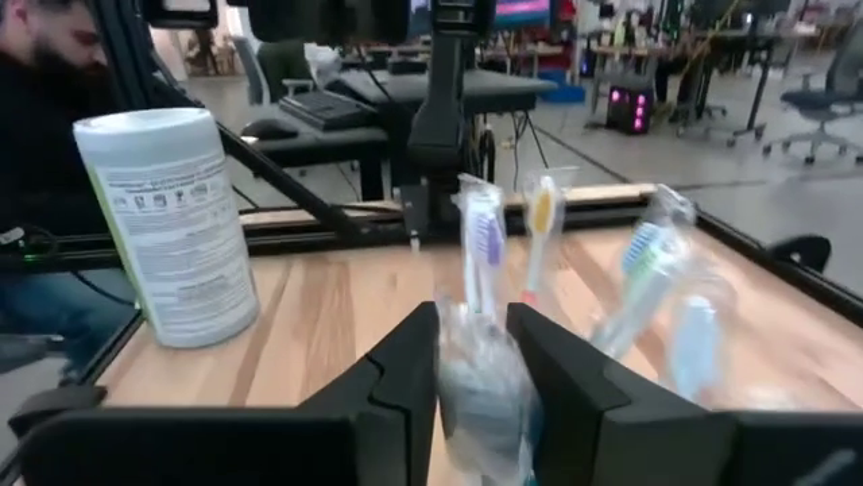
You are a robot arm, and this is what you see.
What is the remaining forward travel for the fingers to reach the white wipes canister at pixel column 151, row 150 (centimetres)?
Around 25.8 cm.
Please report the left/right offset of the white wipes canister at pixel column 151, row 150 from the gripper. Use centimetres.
23.7 cm left.
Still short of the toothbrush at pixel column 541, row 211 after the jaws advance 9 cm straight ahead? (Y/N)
Y.
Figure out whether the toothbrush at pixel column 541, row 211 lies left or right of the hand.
Right.
